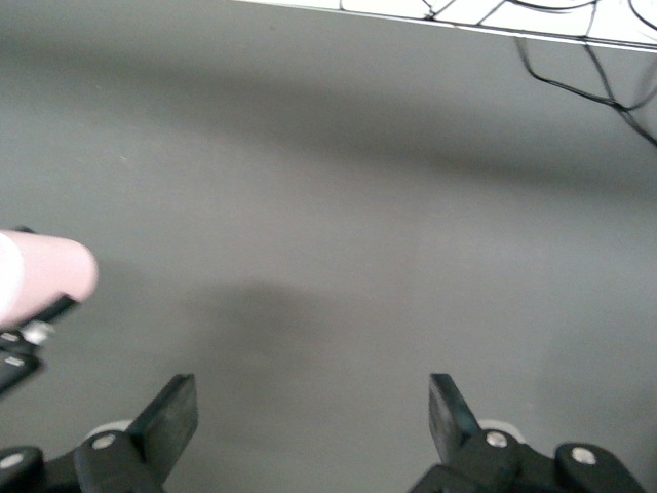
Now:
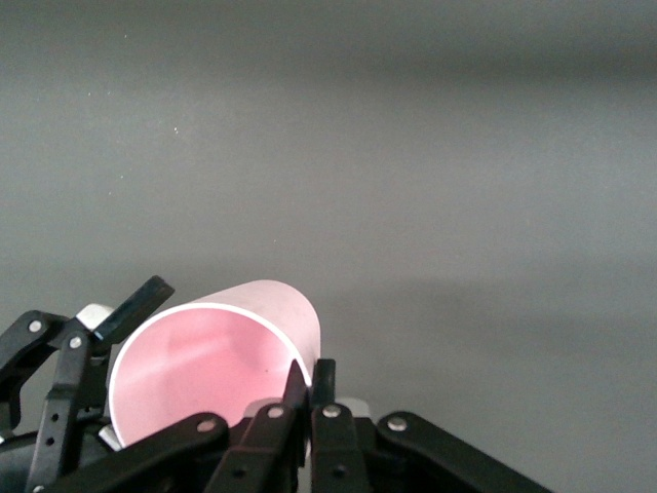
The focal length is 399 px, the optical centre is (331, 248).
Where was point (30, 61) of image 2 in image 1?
[26, 93]
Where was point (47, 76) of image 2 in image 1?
[36, 106]
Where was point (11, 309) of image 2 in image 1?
out of view
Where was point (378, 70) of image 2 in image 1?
[271, 140]
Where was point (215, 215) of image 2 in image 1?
[140, 225]
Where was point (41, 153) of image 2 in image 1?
[20, 159]
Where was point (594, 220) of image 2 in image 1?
[415, 270]
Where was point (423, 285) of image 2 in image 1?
[285, 300]
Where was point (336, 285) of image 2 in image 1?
[221, 290]
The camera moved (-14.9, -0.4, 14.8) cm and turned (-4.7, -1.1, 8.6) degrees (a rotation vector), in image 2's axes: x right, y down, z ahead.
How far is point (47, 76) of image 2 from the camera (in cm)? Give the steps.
In image 1: (36, 106)
Lens distortion: small
With the camera's turn undone = (36, 106) rotated by (4.7, 1.1, -8.6) degrees = (19, 117)
Shift in y = 117 - 76 = 41 px
Pixels from centre = 117 - 248 = -131 px
Depth = (focal length * move down - pixels from centre * move ahead) / shift = (399 * (-0.4) - (-131) * 14.8) / 41 = (-159.6 - (-1938.8)) / 41 = 1779.2 / 41 = 43.4 cm
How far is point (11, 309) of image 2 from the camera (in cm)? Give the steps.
In image 1: out of view, so can't triangulate
Estimated depth: about 48.1 cm
